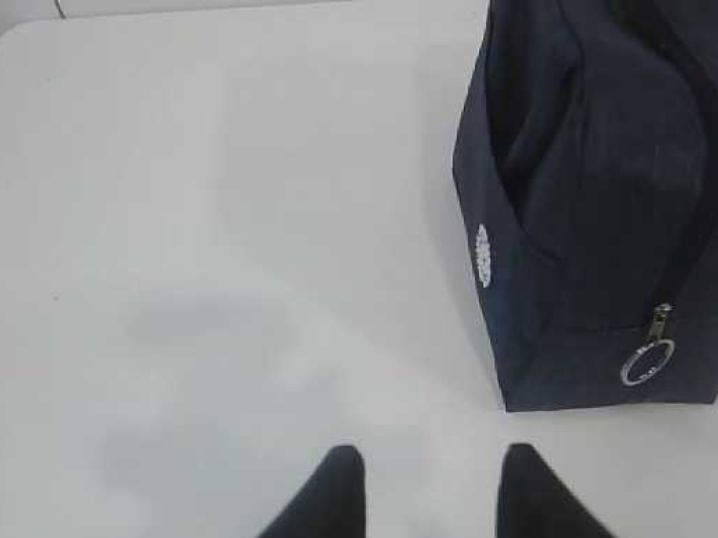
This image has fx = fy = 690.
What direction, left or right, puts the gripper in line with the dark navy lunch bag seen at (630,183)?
Right
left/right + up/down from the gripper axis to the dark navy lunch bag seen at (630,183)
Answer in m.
Right: 0.079 m and up: 0.024 m
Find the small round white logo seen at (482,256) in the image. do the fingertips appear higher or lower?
Lower
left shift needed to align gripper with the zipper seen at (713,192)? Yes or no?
No
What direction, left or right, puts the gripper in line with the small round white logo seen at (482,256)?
Right
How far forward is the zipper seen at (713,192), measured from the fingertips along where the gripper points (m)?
0.171 m
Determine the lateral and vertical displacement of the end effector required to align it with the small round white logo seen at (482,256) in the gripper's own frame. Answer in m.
Right: 0.031 m and down: 0.034 m
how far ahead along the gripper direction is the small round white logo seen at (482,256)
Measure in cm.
26.3 cm
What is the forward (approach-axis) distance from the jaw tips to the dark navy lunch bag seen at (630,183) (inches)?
6.6 in
